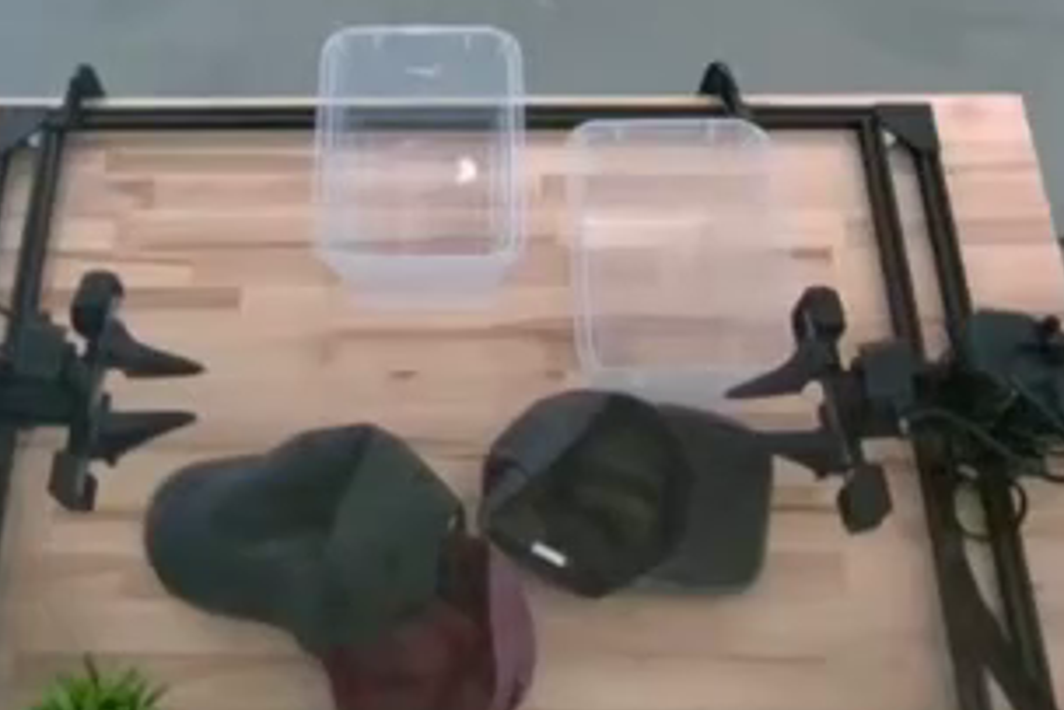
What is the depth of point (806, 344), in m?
0.874
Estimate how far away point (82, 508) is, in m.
0.844
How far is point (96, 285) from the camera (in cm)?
89.0
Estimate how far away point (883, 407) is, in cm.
81.3
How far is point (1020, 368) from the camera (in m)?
0.779
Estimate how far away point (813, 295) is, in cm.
88.8
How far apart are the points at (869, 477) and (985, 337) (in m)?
0.130
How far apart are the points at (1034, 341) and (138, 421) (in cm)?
66.0
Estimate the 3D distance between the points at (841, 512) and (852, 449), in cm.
5.1
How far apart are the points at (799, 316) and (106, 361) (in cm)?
57.2
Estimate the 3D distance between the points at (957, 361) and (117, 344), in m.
0.636
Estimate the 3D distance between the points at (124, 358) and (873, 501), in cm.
58.0
